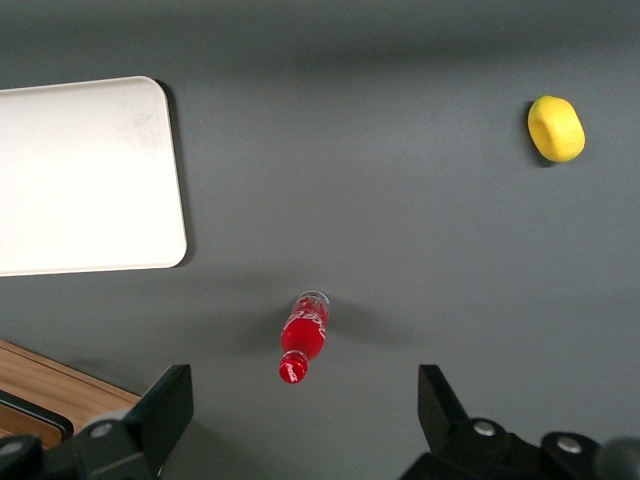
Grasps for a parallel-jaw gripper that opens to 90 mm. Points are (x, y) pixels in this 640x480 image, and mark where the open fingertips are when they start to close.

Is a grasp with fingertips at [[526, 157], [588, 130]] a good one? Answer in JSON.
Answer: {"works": true}

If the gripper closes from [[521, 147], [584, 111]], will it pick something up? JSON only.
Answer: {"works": true}

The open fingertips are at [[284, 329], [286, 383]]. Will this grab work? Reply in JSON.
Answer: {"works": true}

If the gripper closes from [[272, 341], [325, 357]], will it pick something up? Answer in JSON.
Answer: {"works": true}

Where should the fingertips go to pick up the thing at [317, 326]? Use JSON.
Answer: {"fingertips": [[267, 355], [325, 348]]}

